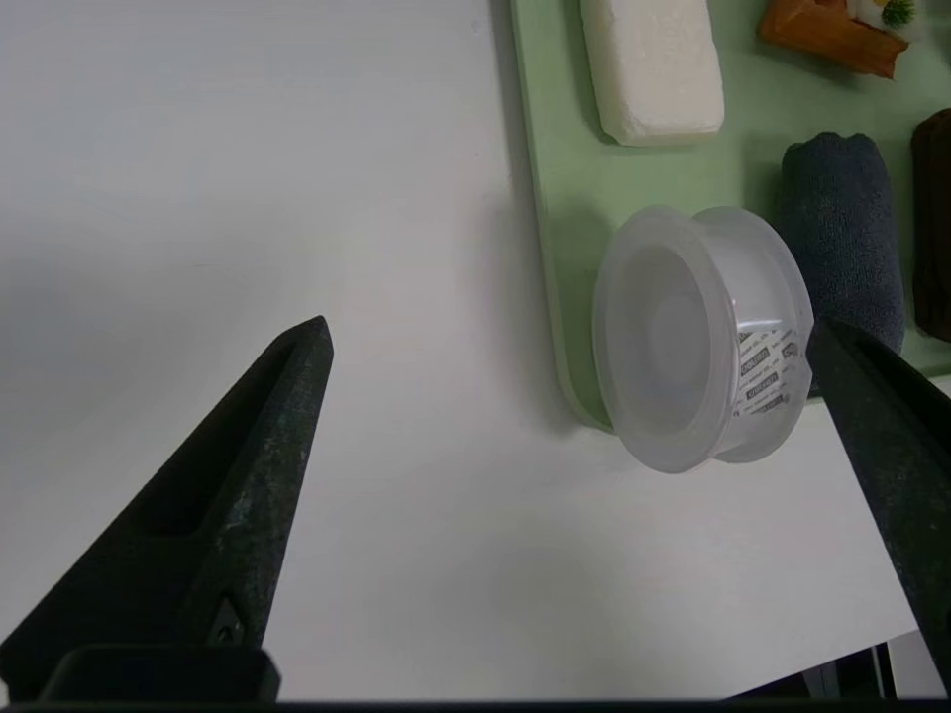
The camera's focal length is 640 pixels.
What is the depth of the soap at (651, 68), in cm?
30.5
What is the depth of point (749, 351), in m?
0.216
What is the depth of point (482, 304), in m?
0.293
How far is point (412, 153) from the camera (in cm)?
28.6
